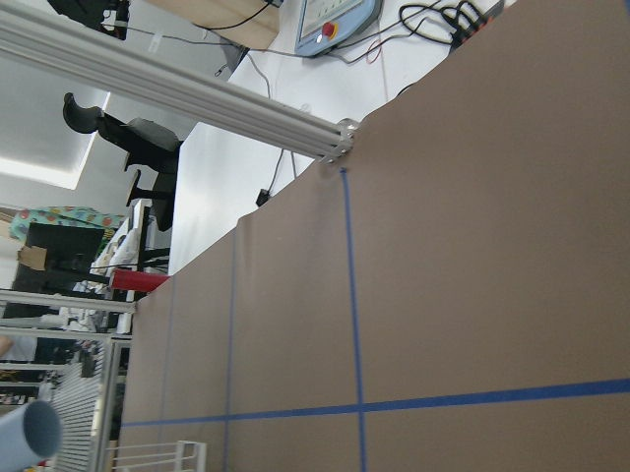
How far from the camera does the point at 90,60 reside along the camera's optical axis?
490 mm

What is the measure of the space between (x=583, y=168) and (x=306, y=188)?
1.029 ft

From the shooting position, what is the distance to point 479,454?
13.78 inches

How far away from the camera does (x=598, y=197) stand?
0.387 metres

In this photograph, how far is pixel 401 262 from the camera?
1.485 ft

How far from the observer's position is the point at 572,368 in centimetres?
34.4

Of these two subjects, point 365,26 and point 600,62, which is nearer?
point 600,62

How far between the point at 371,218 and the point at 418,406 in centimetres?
19.8

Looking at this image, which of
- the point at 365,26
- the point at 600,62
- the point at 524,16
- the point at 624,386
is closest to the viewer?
the point at 624,386

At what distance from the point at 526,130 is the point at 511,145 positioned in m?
0.019

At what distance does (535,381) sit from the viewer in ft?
1.154

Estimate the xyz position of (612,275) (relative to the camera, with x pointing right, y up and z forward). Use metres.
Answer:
(0.235, -0.033, 0.357)

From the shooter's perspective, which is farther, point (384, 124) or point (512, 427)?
point (384, 124)

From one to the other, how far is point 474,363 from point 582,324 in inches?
3.46

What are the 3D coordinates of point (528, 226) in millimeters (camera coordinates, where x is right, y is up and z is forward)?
(190, 7, 405)

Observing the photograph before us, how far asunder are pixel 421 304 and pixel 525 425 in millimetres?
128

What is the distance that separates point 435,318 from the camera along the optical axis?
412 millimetres

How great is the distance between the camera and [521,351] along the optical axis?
366mm

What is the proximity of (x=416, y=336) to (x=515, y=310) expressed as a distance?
0.088 meters

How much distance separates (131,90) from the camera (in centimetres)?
52.3

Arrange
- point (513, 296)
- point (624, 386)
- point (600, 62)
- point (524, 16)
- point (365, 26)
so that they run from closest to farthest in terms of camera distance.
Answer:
point (624, 386), point (513, 296), point (600, 62), point (524, 16), point (365, 26)

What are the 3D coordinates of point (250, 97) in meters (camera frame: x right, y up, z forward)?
(-0.078, 0.165, 0.548)

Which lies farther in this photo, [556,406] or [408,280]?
[408,280]
